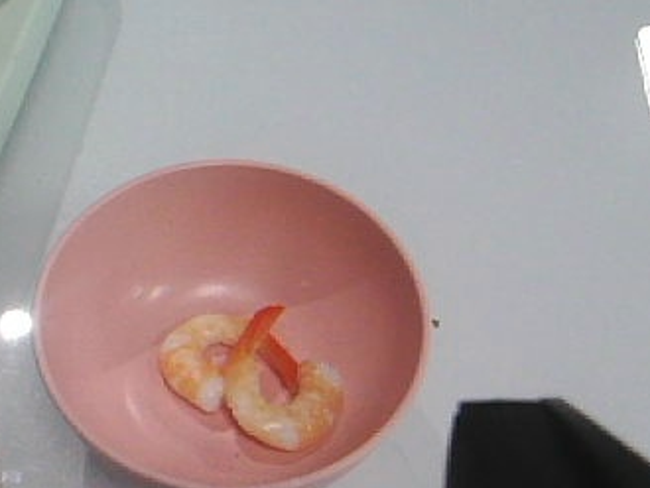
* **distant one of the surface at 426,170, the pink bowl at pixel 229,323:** The surface at 426,170.
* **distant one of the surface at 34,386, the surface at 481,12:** The surface at 481,12.
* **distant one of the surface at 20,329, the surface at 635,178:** The surface at 635,178.
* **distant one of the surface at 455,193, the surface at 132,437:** The surface at 455,193.
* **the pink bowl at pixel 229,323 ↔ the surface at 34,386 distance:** 8 cm.
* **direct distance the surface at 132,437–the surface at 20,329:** 8 cm.
